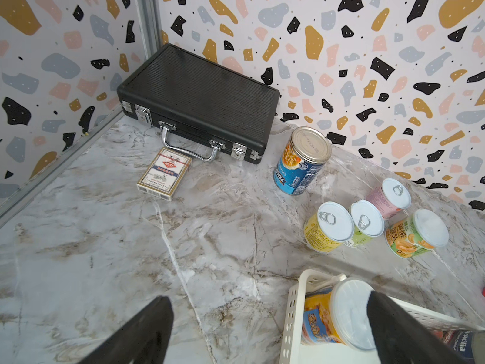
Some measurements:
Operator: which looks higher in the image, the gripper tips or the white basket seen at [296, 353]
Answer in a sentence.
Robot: The gripper tips are higher in the image.
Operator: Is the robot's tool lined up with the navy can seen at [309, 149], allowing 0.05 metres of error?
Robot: nope
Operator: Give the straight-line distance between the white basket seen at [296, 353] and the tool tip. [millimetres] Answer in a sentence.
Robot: The gap from the gripper tips to the white basket seen at [296, 353] is around 191 millimetres.
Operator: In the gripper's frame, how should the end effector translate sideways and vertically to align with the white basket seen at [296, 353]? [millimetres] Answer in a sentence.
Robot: The in-plane displacement from the gripper axis to the white basket seen at [296, 353] amounts to 31 millimetres right and 176 millimetres down.
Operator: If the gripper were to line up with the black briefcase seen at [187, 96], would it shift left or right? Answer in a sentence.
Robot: The black briefcase seen at [187, 96] is positioned to the gripper's left.
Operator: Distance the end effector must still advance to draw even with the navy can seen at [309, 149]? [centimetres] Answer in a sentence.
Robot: Measured along the approach axis, the fingertips are short of the navy can seen at [309, 149] by 30.5 centimetres.
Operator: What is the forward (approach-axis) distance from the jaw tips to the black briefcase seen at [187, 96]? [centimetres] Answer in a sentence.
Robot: The forward distance from the fingertips along the gripper's pointing direction to the black briefcase seen at [187, 96] is 39.2 centimetres.
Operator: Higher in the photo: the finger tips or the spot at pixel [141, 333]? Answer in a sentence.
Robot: In the photo, the finger tips appear higher than the spot at pixel [141, 333].
